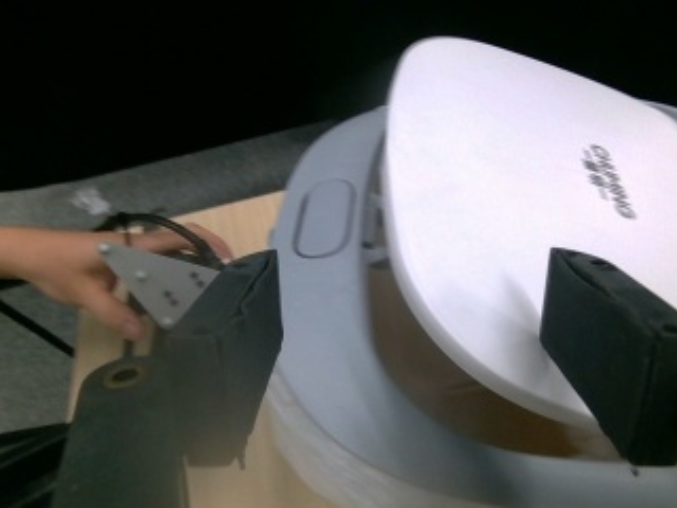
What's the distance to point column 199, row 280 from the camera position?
Approximately 33.8 centimetres.

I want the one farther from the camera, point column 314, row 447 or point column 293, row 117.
Point column 293, row 117.

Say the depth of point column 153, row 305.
Approximately 32.4 centimetres.

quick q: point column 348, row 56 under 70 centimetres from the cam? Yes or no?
No.

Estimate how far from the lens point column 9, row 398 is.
Approximately 123.6 centimetres.

